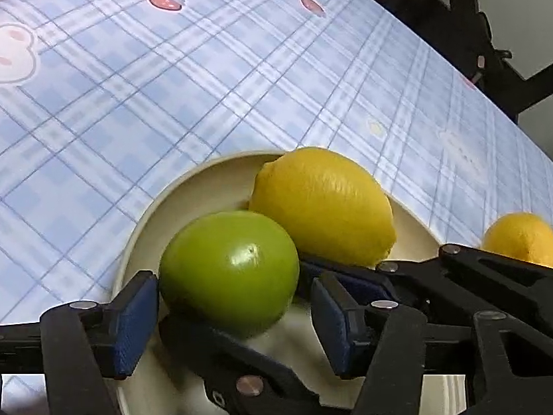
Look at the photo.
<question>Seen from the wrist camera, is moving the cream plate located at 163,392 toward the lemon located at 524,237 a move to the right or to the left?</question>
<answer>right</answer>
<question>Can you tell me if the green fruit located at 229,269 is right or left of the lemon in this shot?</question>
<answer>left</answer>
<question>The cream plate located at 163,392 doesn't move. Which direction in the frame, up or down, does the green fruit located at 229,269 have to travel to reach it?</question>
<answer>down</answer>
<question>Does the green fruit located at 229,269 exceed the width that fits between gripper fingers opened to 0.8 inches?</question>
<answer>yes</answer>
